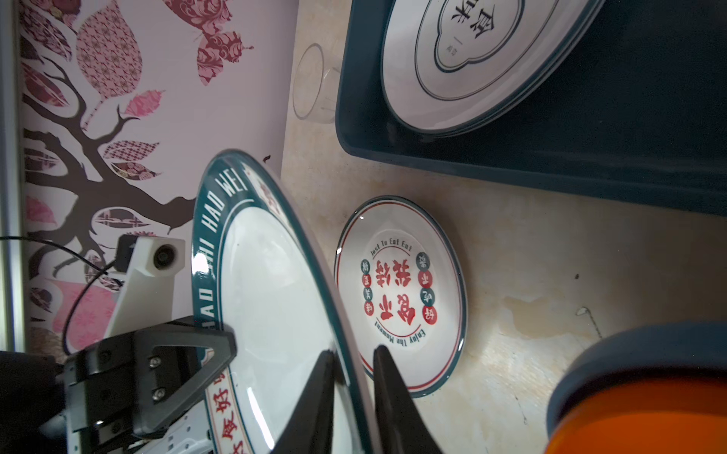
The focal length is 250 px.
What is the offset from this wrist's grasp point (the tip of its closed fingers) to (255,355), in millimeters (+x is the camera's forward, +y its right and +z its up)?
(84, -68, -41)

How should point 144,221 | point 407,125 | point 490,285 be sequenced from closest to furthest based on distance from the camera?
point 490,285 → point 407,125 → point 144,221

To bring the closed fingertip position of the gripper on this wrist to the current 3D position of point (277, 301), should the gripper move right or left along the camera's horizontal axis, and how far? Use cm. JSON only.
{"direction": "left", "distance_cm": 4.5}

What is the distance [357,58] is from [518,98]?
0.581 ft

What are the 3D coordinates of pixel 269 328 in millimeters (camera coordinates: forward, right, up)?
(166, -55, -69)

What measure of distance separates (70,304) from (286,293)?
628mm

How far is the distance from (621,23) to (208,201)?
283 millimetres

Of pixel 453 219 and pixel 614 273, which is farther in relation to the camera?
pixel 453 219

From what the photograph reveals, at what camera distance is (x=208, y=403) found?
0.188 m

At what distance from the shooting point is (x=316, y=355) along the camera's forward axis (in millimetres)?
131

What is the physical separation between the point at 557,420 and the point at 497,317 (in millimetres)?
116

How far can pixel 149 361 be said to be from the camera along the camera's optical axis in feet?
0.621

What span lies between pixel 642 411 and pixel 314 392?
0.311 feet

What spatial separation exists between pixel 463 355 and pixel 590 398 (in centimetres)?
15.6

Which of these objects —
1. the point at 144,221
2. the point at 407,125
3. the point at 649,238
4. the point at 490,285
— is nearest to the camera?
the point at 649,238

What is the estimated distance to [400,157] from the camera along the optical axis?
0.203 m

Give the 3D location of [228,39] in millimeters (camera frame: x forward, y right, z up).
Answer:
(570, -281, 372)

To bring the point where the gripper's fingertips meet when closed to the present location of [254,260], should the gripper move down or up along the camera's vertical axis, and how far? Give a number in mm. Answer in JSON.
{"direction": "up", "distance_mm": 23}

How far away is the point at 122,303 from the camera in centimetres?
20.8

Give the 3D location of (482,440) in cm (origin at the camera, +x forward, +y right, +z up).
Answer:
(21.6, 10.9, -17.9)

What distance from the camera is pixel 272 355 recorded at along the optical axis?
166mm

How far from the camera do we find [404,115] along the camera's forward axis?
254 millimetres

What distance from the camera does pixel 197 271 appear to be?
199 millimetres

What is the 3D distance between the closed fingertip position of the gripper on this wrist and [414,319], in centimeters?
19.9

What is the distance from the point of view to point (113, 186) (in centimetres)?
50.1

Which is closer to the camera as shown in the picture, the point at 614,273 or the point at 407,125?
the point at 614,273

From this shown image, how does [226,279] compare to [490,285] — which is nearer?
[226,279]
